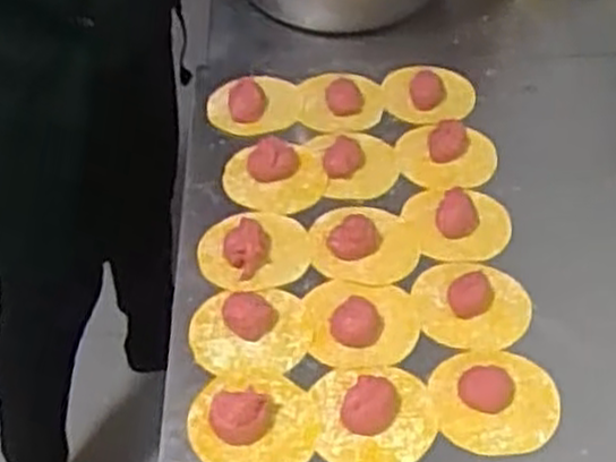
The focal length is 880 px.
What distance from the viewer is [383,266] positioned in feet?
2.20

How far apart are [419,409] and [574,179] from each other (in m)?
0.28

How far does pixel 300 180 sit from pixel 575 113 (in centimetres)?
27.1

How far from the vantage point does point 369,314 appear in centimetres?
62.0

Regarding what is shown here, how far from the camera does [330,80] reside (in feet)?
2.62

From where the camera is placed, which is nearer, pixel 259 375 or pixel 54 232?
pixel 259 375

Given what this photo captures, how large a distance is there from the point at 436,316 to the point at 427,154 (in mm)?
177

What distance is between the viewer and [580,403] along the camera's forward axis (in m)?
0.60

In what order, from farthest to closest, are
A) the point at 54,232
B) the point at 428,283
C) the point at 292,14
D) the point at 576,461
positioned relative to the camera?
1. the point at 54,232
2. the point at 292,14
3. the point at 428,283
4. the point at 576,461

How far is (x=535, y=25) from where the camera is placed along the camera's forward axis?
0.94 m

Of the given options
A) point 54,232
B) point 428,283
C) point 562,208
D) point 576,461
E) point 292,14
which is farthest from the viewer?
point 54,232

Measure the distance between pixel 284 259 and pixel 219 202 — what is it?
91mm

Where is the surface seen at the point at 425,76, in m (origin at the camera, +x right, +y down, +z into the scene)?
(0.108, -0.143, 0.809)

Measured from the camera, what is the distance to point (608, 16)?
92.7 cm

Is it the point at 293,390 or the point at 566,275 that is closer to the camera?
the point at 293,390

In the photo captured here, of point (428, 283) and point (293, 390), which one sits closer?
point (293, 390)

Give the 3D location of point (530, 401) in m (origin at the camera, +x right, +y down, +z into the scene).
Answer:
(0.149, 0.114, 0.587)

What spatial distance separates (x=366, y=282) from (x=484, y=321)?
91mm

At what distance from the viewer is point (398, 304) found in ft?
2.12

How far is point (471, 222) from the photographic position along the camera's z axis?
0.70m

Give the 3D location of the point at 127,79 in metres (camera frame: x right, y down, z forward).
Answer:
(-0.177, -0.148, 0.862)

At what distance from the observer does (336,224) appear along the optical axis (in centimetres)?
68.7

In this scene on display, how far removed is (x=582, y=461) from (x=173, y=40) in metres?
0.67
